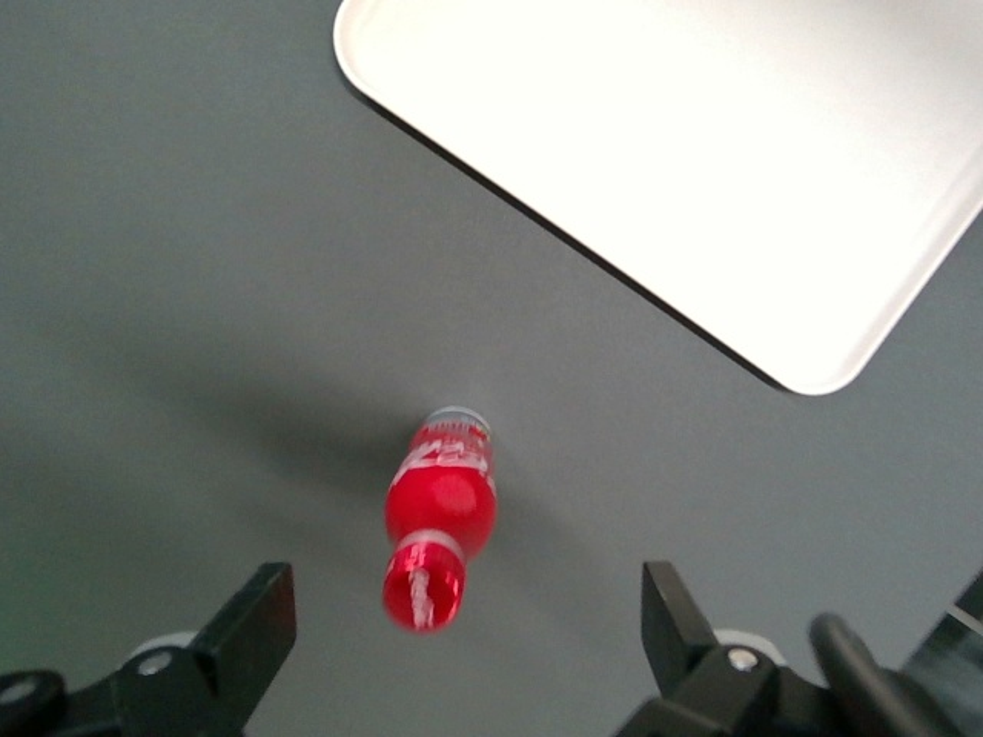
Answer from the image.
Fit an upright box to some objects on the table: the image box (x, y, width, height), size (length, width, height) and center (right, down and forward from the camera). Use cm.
red bottle: [382, 407, 114, 226], [4.4, 3.4, 17.9], [-2.2, 5.3, 27.5] cm

